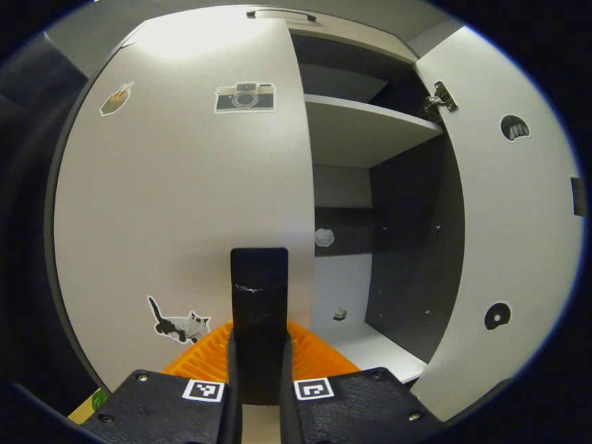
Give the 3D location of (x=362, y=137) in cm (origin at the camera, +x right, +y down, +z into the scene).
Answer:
(11.0, -15.1, 31.6)

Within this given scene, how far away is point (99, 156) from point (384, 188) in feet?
1.647

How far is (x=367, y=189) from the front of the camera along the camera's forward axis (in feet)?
1.698

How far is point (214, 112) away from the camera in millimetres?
154

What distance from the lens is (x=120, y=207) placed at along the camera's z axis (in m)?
0.135

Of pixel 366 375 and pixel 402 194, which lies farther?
pixel 402 194

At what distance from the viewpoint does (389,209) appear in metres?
0.451

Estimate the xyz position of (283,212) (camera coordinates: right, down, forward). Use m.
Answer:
(-0.009, -0.008, 0.159)

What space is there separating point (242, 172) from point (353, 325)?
1.768 feet

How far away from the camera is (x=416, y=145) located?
333 millimetres

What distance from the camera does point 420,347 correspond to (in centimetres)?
29.2

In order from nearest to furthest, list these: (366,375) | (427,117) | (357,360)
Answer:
(366,375) < (427,117) < (357,360)

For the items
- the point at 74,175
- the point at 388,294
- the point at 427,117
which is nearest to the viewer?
the point at 74,175

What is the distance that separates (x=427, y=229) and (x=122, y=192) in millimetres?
420

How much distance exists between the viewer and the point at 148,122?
0.464ft

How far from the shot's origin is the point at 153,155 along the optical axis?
0.142 metres

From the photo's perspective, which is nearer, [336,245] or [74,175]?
[74,175]

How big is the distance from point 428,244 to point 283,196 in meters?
0.300

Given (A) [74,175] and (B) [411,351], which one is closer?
(A) [74,175]

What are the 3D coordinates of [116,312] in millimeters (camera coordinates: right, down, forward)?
(-155, 94, 129)

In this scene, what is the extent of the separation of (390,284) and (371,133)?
1.135ft

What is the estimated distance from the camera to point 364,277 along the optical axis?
526 millimetres

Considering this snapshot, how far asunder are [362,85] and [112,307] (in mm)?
579
